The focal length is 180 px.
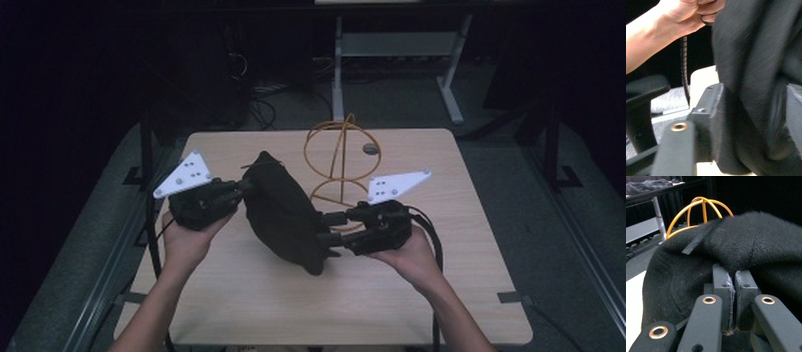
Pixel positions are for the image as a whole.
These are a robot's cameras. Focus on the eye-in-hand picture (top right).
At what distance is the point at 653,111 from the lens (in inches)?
60.57

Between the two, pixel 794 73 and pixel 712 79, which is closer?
pixel 794 73

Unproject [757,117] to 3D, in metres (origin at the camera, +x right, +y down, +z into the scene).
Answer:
(0.033, 0.022, 0.130)

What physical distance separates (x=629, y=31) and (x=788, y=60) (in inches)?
11.33

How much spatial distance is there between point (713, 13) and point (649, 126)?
1.321 feet

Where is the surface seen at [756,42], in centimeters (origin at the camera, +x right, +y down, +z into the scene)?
(3.0, -3.3, 12.2)

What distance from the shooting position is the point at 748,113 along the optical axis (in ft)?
0.438

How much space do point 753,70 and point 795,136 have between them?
0.187 ft

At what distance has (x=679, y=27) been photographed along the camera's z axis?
0.274 metres

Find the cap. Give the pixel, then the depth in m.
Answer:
[769,92], 0.122 m

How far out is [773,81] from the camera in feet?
0.395

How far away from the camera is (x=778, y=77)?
0.409 feet

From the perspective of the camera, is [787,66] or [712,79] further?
[712,79]

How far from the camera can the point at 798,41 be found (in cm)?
11.7

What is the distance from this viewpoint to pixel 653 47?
1.056ft

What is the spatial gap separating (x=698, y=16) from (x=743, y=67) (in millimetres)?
165

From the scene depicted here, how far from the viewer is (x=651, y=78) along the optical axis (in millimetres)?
518

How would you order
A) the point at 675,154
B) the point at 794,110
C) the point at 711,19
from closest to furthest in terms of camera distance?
the point at 675,154, the point at 794,110, the point at 711,19
